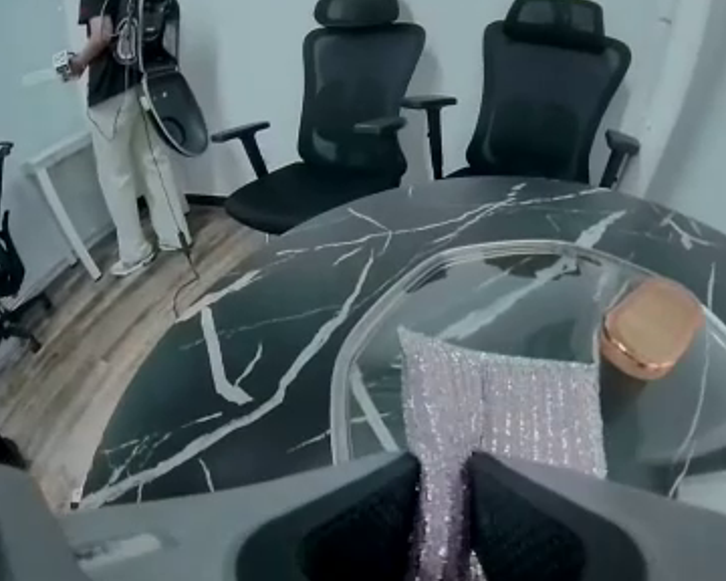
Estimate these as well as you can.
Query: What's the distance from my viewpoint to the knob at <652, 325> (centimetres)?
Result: The knob at <652, 325> sits about 8.6 centimetres away.
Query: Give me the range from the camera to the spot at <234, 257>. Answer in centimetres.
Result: Depth: 165.0 centimetres.
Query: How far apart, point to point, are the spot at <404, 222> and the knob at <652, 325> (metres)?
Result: 0.250 metres
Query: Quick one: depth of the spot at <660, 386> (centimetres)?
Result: Maybe 12.6 centimetres.
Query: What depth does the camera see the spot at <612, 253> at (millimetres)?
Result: About 239 millimetres from the camera.
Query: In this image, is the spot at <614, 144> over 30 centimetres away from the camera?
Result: Yes.
